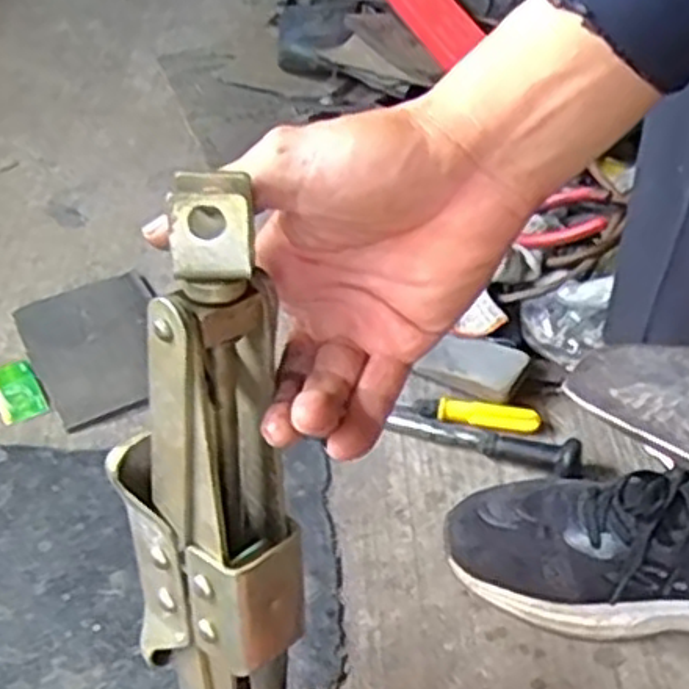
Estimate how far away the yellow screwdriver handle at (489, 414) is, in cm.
68.2
